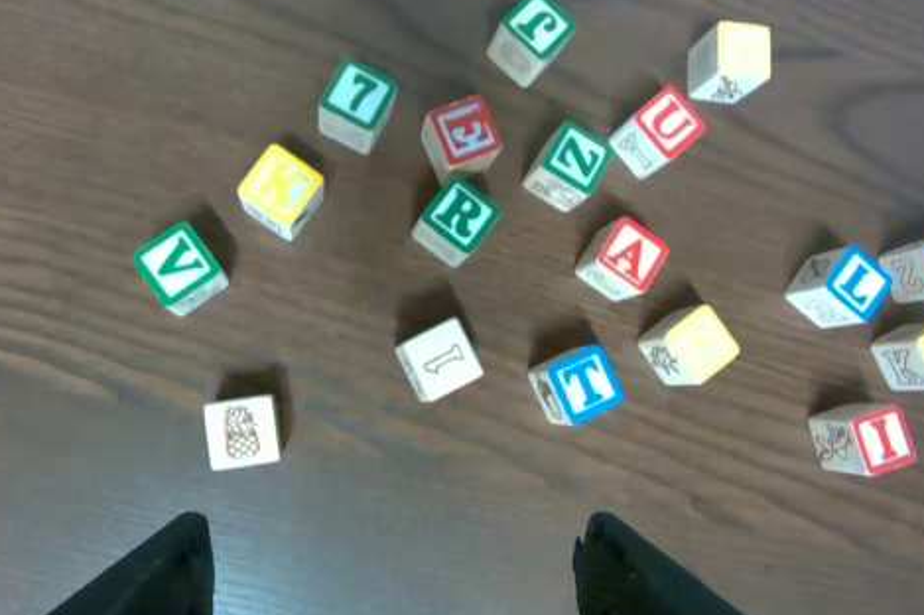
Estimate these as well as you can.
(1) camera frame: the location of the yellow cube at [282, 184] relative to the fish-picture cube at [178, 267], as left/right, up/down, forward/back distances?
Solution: 0.046 m right / 0.040 m up / 0.010 m forward
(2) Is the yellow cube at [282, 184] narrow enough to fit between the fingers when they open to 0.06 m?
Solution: yes
